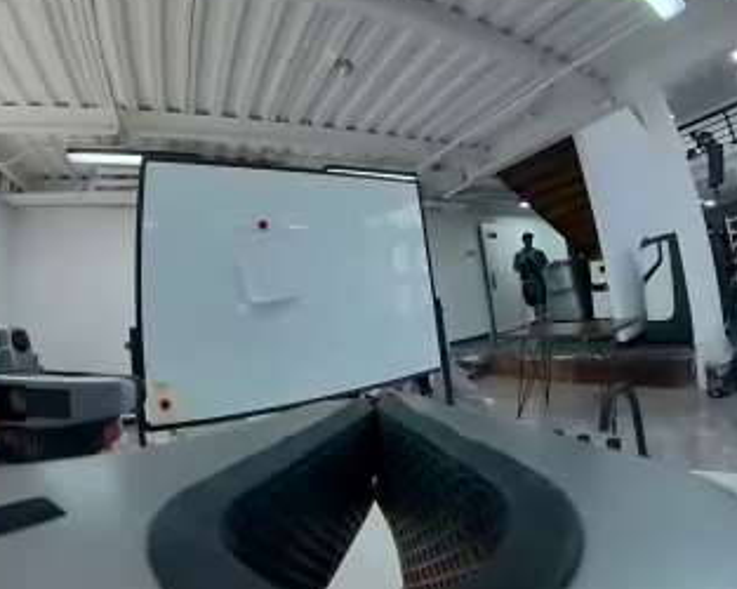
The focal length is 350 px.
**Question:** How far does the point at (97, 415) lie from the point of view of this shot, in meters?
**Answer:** Roughly 0.203 meters.

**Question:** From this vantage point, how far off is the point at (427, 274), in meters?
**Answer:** Roughly 1.648 meters.

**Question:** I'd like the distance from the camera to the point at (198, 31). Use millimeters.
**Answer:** Roughly 1733 millimeters.

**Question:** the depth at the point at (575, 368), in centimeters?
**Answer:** Roughly 355.4 centimeters.

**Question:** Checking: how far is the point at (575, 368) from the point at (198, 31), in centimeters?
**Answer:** Roughly 451.3 centimeters.

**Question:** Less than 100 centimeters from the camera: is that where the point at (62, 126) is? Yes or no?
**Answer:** No.

